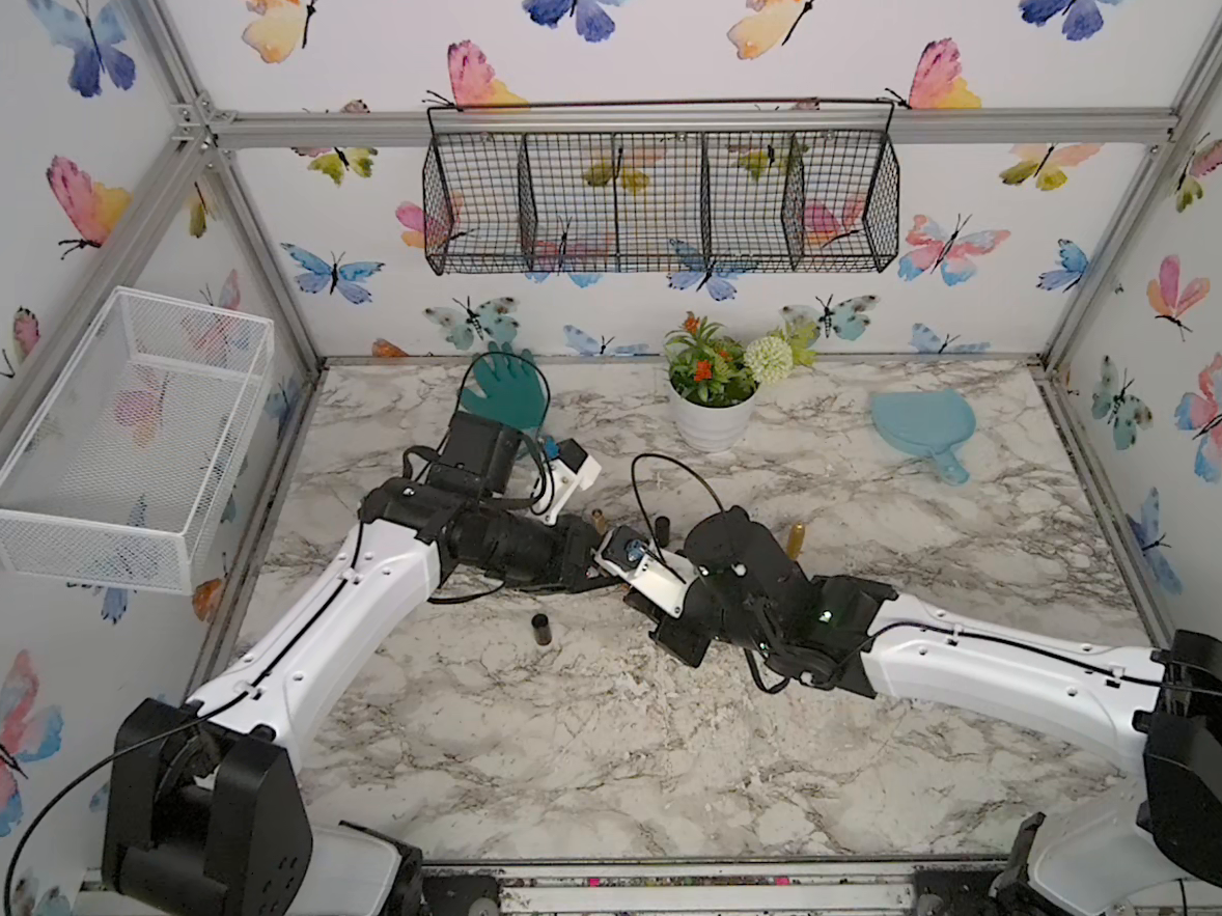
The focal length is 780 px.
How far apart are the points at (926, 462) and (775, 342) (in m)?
0.286
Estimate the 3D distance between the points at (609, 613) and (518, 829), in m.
0.258
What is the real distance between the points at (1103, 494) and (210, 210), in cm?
128.2
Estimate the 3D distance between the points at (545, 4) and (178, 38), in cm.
41.8
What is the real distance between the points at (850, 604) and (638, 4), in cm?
68.4
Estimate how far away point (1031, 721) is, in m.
0.502
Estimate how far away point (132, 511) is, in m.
0.876
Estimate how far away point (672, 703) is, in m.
0.891
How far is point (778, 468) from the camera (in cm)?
110.0
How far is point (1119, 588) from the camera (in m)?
0.987
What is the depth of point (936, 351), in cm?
127.5
